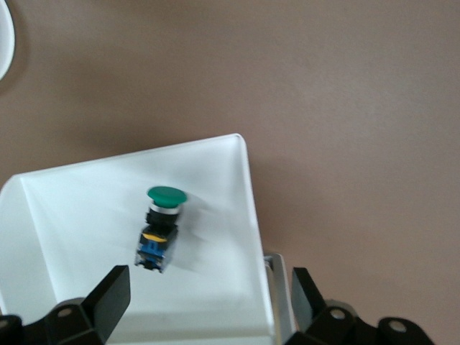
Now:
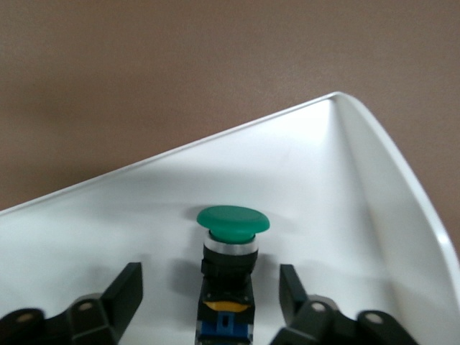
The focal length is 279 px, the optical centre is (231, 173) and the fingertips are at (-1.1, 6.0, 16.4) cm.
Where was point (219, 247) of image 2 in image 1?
[156, 208]
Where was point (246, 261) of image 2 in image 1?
[170, 217]
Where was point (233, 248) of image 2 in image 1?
[164, 210]
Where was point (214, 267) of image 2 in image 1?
[149, 218]
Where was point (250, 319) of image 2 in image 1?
[165, 247]
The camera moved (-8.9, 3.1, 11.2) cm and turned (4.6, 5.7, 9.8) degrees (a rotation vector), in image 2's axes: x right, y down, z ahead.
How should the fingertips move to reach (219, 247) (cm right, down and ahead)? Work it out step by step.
In image 1: (156, 208)
Lens distortion: small
With the camera's turn undone = (156, 208) rotated by (-4.6, -5.7, -9.8) degrees = (133, 248)
Parallax in x = 133 − 219 = -86 px
Pixels from centre = 133 − 231 = -98 px
Depth = (focal length × move right − pixels from centre × move ahead) / parallax = (279 × (-8.9) − (-98) × 11.2) / (-86) = (-2483.1 − (-1097.6)) / (-86) = -1385.5 / (-86) = 16.1 cm
Right of the camera = (x − centre x) × depth / focal length = (219 − 231) × 16.1 / 279 = -0.7 cm
Down from the camera = (y − centre y) × depth / focal length = (247 − 173) × 16.1 / 279 = 4.3 cm
From the fingertips = (right, down, depth) − fingertips = (-0.7, 4.3, 16.1) − (-1.1, 6.0, 16.4) = (0.4, -1.7, -0.3) cm
Between the fingers? maybe
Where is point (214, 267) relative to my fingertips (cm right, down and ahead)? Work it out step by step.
In image 1: (149, 218)
Lens distortion: small
With the camera's turn undone = (149, 218) rotated by (-4.6, -5.7, -9.8) degrees = (128, 260)
Parallax in x = 128 − 214 = -86 px
Pixels from centre = 128 − 231 = -103 px
Depth = (focal length × move right − pixels from centre × move ahead) / parallax = (279 × (-8.9) − (-103) × 11.2) / (-86) = (-2483.1 − (-1153.6)) / (-86) = -1329.5 / (-86) = 15.5 cm
Right of the camera = (x − centre x) × depth / focal length = (214 − 231) × 15.5 / 279 = -0.9 cm
Down from the camera = (y − centre y) × depth / focal length = (267 − 173) × 15.5 / 279 = 5.2 cm
From the fingertips = (right, down, depth) − fingertips = (-0.9, 5.2, 15.5) − (-1.1, 6.0, 16.4) = (0.2, -0.8, -0.9) cm
Between the fingers? yes
